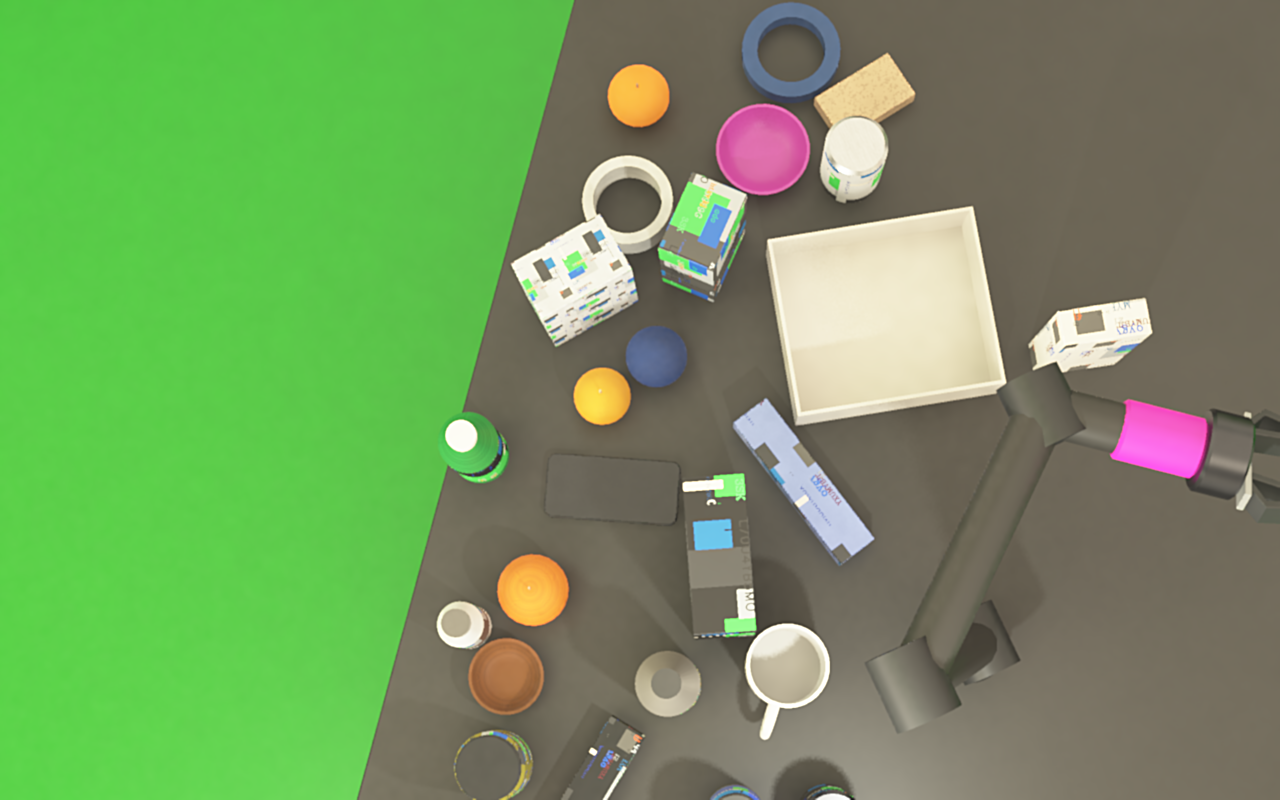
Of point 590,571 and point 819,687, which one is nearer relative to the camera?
point 819,687

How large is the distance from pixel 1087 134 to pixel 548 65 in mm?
1107

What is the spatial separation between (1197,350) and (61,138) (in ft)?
5.970

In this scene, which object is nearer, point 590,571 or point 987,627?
point 987,627

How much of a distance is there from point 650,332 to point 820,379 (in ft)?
0.647

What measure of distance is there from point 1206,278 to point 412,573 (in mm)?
1309

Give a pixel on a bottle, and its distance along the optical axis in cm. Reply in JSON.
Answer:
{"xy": [667, 683], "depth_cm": 186.8}

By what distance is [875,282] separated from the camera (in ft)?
6.862

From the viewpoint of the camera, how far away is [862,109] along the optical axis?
2.097 meters

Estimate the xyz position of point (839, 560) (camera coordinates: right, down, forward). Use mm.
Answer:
(212, 170, 2012)

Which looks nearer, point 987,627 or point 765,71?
point 987,627

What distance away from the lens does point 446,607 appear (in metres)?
1.978

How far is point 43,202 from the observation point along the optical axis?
298.3cm

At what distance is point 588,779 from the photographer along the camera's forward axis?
1.988 m

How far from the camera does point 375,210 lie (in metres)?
2.958

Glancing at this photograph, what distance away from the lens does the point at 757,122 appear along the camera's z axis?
2.116 meters

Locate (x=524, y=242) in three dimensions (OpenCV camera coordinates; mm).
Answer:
(-129, -176, 2118)

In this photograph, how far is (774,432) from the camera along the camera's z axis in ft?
6.676
